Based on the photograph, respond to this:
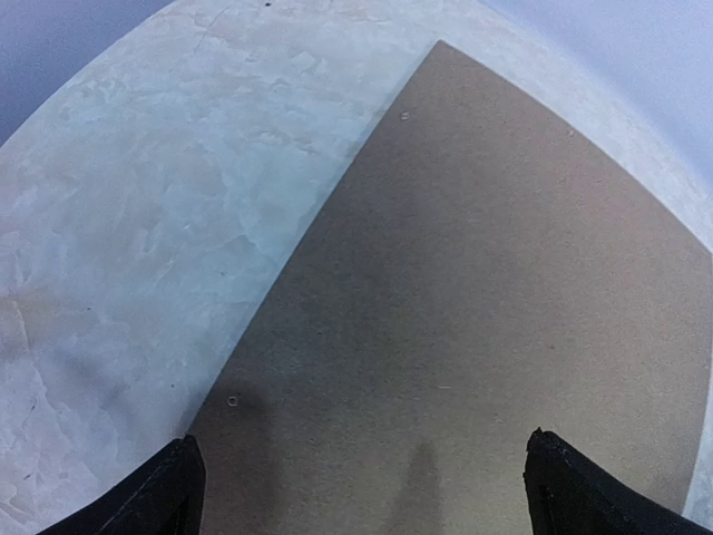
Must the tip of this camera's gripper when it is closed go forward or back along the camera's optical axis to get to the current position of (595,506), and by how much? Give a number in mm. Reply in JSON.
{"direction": "back", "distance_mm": 36}

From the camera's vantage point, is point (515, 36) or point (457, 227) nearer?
point (457, 227)

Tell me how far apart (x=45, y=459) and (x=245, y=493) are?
0.297ft

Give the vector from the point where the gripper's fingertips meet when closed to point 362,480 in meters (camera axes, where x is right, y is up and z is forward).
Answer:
(0.001, -0.036, 0.050)

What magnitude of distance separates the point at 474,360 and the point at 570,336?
65mm

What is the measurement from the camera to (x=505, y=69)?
0.257m

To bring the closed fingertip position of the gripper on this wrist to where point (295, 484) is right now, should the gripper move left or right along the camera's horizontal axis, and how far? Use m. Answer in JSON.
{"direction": "left", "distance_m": 0.026}

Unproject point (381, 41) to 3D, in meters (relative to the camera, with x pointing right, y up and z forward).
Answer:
(0.016, 0.153, 0.236)

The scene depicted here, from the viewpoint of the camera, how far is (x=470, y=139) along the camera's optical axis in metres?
0.219

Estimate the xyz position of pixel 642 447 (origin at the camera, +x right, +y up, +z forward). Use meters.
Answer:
(0.173, -0.109, 0.178)

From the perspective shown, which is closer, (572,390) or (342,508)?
(342,508)

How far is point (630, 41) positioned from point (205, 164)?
1.190ft

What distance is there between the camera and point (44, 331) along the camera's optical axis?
0.133 meters

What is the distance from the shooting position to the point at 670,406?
7.58 inches

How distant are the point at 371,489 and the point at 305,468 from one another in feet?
0.094

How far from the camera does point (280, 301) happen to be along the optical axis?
0.164 meters

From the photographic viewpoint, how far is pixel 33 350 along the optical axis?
0.425 ft

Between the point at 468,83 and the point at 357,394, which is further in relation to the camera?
the point at 468,83

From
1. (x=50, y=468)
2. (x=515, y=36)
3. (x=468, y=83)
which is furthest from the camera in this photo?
(x=515, y=36)

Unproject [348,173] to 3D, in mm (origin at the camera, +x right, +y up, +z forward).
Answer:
(-5, 47, 193)

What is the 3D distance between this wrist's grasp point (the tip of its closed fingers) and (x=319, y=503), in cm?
6.3

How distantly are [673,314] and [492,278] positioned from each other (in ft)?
0.543

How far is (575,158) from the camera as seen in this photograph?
239mm

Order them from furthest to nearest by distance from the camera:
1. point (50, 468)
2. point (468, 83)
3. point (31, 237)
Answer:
point (468, 83)
point (31, 237)
point (50, 468)

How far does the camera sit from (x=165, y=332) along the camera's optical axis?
14.8 centimetres

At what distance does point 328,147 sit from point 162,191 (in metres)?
0.086

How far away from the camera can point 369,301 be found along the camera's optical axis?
172mm
